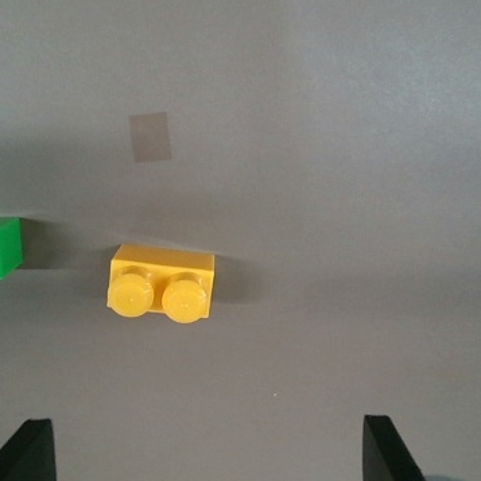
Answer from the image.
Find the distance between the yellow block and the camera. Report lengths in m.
~0.315 meters

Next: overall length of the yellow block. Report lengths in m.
~0.061 meters

